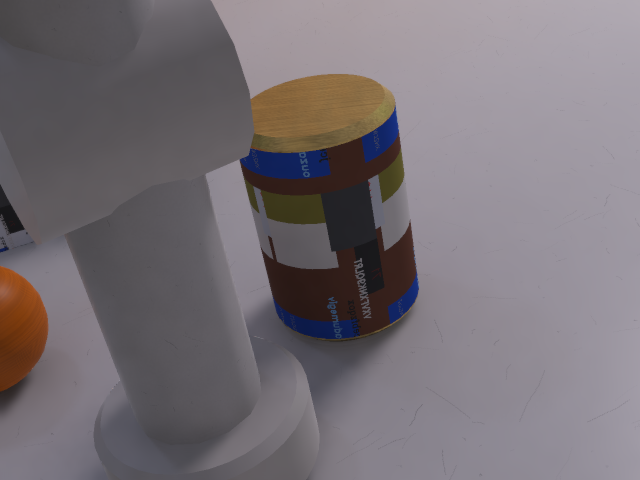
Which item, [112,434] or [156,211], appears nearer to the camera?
[156,211]

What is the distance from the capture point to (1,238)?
53.6 centimetres

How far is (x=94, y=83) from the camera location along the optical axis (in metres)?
0.240

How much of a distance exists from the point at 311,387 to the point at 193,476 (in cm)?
9.2

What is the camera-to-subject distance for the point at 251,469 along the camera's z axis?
0.310 m

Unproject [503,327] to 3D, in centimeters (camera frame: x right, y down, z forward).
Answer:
(8.6, 4.1, 39.9)

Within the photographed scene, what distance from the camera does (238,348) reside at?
31.5 centimetres

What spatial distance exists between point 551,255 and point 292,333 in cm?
14.0

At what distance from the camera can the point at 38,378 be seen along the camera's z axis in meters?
0.425

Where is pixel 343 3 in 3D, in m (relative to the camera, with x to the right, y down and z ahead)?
(0.024, -0.238, 0.857)

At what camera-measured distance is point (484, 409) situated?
14.07 inches

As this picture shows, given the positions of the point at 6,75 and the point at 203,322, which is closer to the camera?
the point at 6,75

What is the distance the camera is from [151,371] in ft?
0.987

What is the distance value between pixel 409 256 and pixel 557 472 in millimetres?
125

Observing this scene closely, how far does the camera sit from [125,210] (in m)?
0.265

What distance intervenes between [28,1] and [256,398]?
171 millimetres

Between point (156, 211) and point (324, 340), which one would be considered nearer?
point (156, 211)
